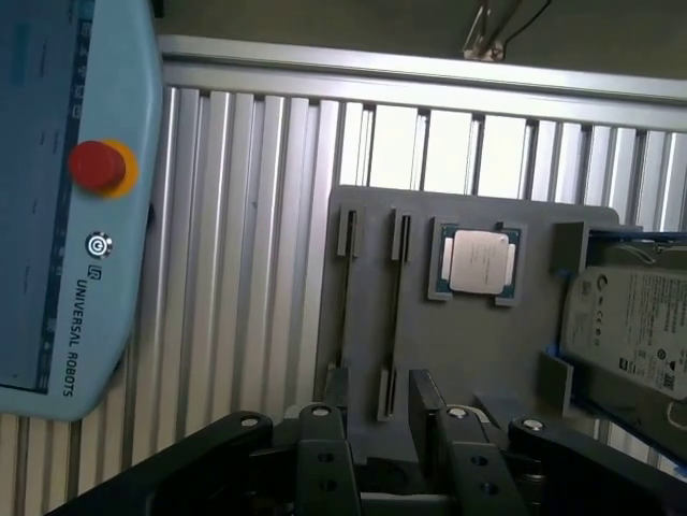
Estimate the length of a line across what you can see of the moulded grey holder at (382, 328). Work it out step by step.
True span ~ 17.1 cm
Edge pixels: (320, 320), (554, 340)
Span in the image = sqrt((554 - 320)**2 + (340 - 320)**2) = 235 px
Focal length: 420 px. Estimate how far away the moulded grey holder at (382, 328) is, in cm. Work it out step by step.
Distance from the camera = focal length * true span / span in the image = 420 * 17.1 / 235 = 30.6 cm
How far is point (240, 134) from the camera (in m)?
0.311
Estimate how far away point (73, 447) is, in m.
0.322
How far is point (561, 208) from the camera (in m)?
0.303
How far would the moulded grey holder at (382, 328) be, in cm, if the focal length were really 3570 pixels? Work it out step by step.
Distance from the camera = focal length * true span / span in the image = 3570 * 17.1 / 235 = 259.8 cm
